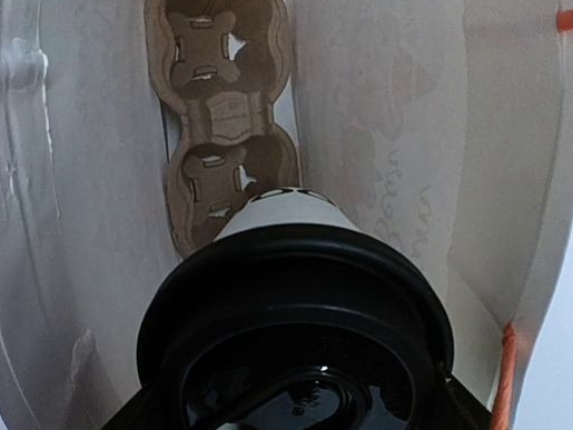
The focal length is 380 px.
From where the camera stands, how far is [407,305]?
3.37 inches

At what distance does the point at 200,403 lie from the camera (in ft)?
0.271

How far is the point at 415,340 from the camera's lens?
0.077m

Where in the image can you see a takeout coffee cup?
[283,209]

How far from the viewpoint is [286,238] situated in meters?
0.084

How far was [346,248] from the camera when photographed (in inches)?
3.28

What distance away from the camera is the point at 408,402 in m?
0.081

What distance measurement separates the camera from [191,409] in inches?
3.24

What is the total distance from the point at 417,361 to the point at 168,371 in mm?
55

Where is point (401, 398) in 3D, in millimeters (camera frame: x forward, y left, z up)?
(81, -27, -43)

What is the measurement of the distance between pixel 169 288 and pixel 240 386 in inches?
1.11

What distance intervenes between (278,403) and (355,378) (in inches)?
0.77

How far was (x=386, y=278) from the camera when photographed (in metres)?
0.086

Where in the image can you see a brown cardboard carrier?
[220,103]

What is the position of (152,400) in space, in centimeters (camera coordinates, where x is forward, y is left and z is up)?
(8.0, 3.2, -4.4)

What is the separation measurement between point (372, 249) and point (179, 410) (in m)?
0.059
